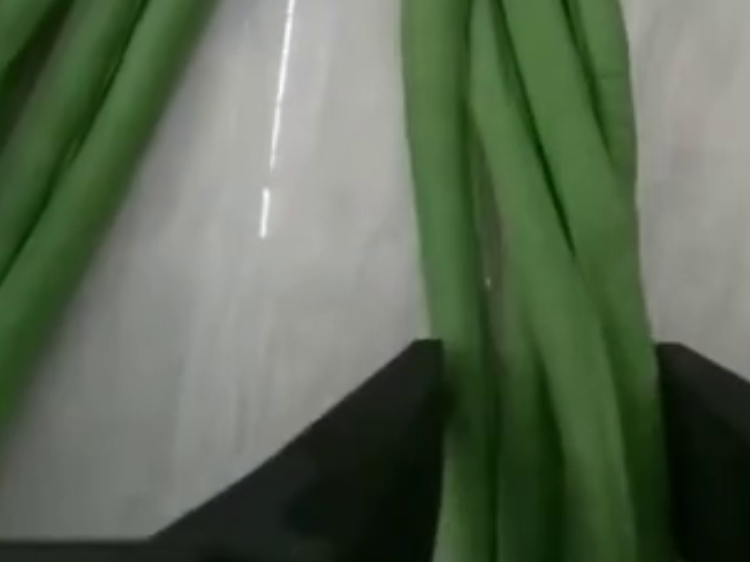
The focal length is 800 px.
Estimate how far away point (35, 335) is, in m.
0.113
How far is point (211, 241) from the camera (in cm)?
11.9
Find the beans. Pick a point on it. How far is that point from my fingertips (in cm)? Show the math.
Where the fingertips would meet: pixel (551, 375), depth ≈ 11.0 cm
Beans: pixel (545, 432), depth ≈ 10.5 cm
Forward = object depth − fingertip depth = 10.5 − 11.0 = -0.5 cm
Right of the fingertips ≈ -0.1 cm
Down from the fingertips ≈ 0.7 cm
Distance = √(forward² + right² + down²) = √((-0.5)² + (-0.1)² + 0.7²) = 0.9 cm
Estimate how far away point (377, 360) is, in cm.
11.8
